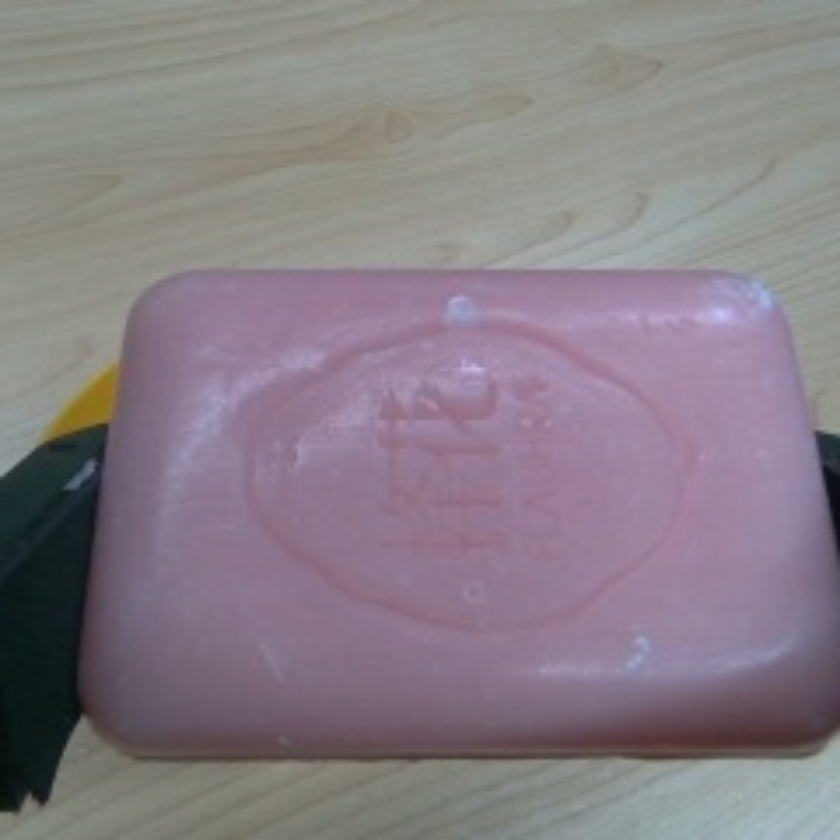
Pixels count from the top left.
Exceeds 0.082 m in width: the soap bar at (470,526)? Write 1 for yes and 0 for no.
0
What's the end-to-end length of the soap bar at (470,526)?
0.075 m.
